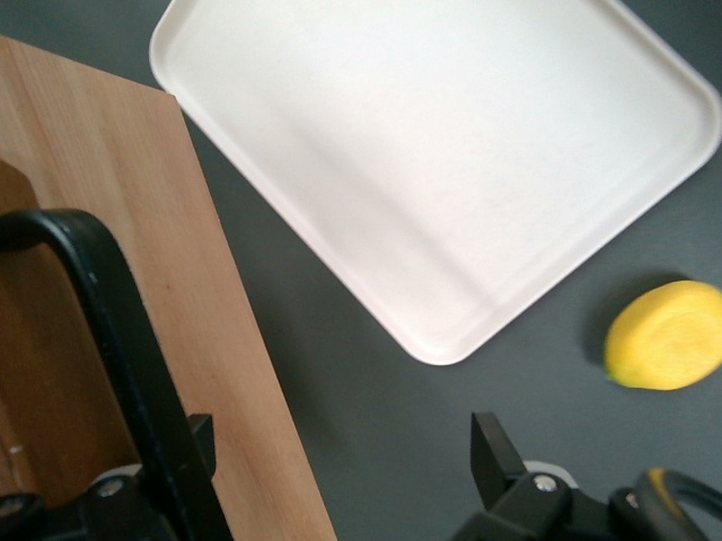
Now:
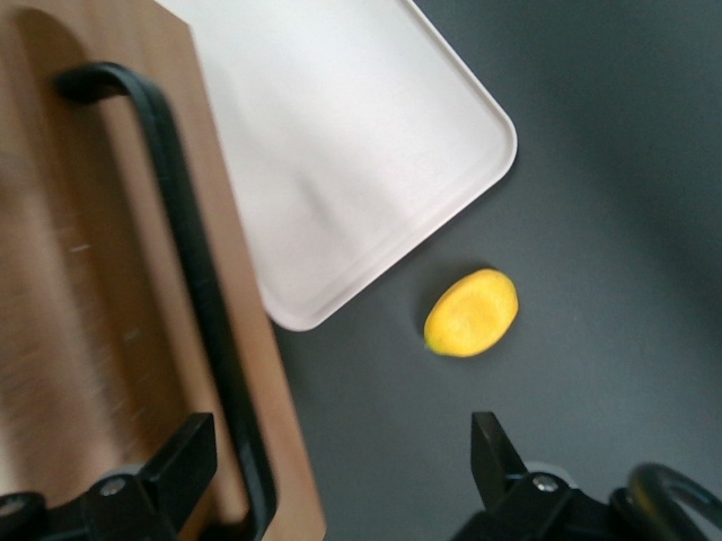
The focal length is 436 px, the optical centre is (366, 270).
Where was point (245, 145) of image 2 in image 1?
[363, 159]
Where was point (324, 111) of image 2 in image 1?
[457, 108]
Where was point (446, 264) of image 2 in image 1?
[624, 277]
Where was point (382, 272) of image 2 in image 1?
[541, 292]
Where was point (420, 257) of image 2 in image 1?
[589, 271]
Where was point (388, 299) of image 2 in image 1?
[550, 323]
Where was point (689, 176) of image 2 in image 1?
out of view
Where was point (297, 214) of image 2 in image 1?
[430, 232]
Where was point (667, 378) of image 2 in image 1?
out of view
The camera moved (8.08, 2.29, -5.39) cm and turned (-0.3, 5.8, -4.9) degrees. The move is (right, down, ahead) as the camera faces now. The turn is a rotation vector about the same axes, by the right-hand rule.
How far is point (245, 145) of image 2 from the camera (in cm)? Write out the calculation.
Match in image 1: (363, 159)
Lens distortion: small
Corrected for the turn = (363, 159) rotated by (0.3, -5.8, 4.9) degrees = (328, 154)
Parallax in x = 328 - 245 = 83 px
Pixels from centre = 328 - 366 = -38 px
Depth = (focal length * move right - pixels from centre * move ahead) / parallax = (436 * 8.08 - (-38) * (-5.39)) / 83 = (3522.88 - 204.82) / 83 = 3318.06 / 83 = 40.0 cm
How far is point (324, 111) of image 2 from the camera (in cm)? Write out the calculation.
Match in image 1: (457, 108)
Lens distortion: small
Corrected for the turn = (457, 108) rotated by (0.3, -5.8, 4.9) degrees = (425, 115)
Parallax in x = 425 - 324 = 101 px
Pixels from centre = 425 - 366 = 59 px
Depth = (focal length * move right - pixels from centre * move ahead) / parallax = (436 * 8.08 - 59 * (-5.39)) / 101 = (3522.88 - (-318.01)) / 101 = 3840.89 / 101 = 38.0 cm
